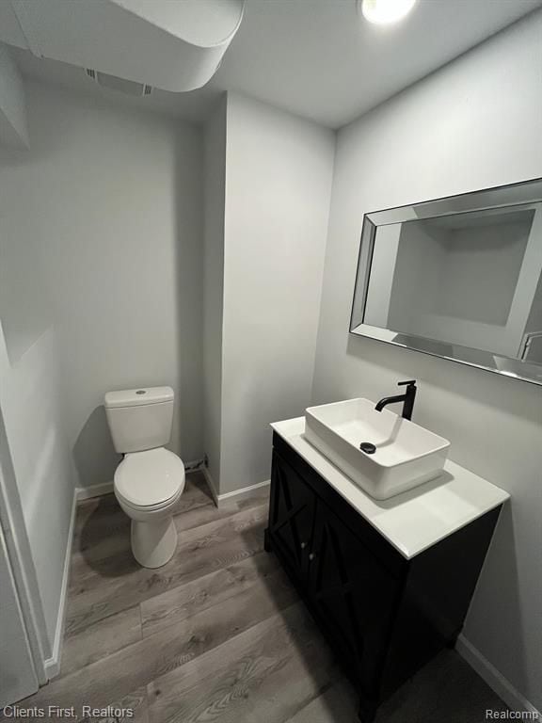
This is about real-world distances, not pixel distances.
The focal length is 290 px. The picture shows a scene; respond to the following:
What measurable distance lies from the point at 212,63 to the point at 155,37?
0.69ft

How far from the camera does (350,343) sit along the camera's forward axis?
1.77 metres

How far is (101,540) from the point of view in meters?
1.71

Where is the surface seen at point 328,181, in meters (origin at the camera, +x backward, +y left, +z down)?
(-1.78, -0.35, -1.09)

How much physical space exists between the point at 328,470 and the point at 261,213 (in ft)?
4.44

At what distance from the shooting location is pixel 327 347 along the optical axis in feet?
6.44

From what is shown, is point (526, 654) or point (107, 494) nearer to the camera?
point (526, 654)

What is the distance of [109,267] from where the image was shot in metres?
1.74

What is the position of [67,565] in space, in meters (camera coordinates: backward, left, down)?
(-1.52, 1.05, 1.05)

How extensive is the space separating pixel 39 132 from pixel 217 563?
94.4 inches

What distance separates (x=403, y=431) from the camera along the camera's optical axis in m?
1.35

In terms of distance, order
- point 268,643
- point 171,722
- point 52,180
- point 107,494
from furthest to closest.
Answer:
point 107,494
point 52,180
point 268,643
point 171,722

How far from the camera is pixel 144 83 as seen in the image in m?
1.10

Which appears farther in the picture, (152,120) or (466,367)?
(152,120)

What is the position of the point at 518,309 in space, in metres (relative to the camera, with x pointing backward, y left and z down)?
(-1.05, -0.88, -0.19)

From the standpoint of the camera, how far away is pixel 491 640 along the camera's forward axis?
118 centimetres

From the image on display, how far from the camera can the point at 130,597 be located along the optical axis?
142cm

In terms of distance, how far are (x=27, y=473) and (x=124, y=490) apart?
1.64ft

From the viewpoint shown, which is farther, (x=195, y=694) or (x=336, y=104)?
(x=336, y=104)

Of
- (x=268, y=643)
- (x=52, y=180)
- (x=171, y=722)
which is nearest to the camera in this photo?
(x=171, y=722)

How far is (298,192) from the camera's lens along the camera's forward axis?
1.70 meters

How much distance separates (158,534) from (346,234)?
1970 millimetres

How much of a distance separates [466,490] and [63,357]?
213cm
